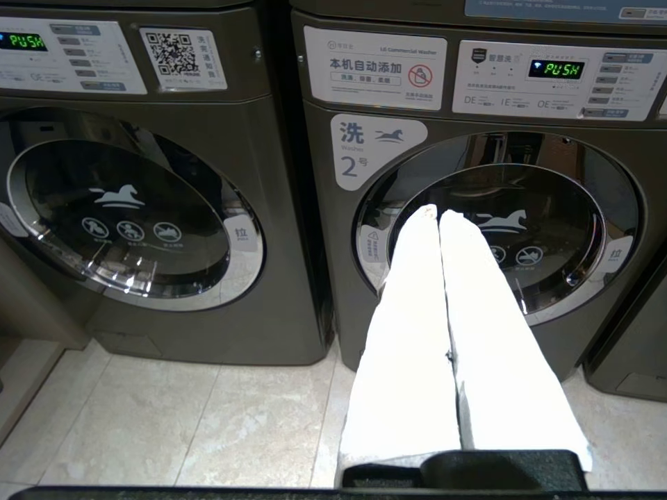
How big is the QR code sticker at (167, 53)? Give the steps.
Physical size ≈ 6.2 cm
Edge pixels: (150, 53), (195, 55)
Apparent size = sqrt((195 - 150)^2 + (55 - 53)^2) = 45 px
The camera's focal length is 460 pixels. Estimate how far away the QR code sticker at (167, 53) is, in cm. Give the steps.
Distance = focal length * physical size / apparent size = 460 * 6.2 / 45 = 63.4 cm
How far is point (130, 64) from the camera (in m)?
0.640
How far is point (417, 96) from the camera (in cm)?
64.7
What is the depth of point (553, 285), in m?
0.974
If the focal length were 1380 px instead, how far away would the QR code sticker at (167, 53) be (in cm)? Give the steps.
Distance = focal length * physical size / apparent size = 1380 * 6.2 / 45 = 190.1 cm
